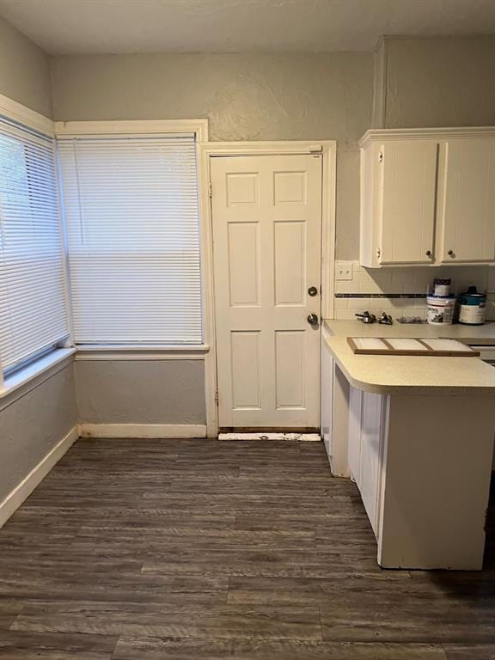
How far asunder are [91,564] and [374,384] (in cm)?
152

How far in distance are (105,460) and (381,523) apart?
1899mm

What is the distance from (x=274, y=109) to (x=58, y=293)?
1.91 meters

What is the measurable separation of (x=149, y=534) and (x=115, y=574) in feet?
0.99

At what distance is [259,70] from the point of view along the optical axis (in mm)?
3059

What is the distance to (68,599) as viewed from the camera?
6.39 feet

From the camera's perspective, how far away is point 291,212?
126 inches

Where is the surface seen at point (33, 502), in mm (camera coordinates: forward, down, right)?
(2676, 981, -1220)

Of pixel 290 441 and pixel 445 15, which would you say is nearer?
pixel 445 15

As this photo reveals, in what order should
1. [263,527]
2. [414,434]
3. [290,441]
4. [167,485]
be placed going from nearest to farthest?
[414,434] → [263,527] → [167,485] → [290,441]

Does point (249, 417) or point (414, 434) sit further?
point (249, 417)

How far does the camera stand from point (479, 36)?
2.85 metres

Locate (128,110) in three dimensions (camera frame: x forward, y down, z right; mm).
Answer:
(3111, -1453, -788)

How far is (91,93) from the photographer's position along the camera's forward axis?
3.11 metres

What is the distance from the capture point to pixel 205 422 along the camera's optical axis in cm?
349

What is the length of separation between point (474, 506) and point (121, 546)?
1.63 metres

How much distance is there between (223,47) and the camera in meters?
2.96

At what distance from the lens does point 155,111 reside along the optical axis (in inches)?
122

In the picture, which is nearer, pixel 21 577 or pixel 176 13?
pixel 21 577

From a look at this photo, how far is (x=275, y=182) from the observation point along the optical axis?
125 inches

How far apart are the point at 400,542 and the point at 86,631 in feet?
4.35

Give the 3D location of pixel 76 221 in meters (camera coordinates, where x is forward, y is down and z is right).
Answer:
(3.26, -0.75, -1.19)

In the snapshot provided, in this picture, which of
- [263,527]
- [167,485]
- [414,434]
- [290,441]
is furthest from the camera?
[290,441]
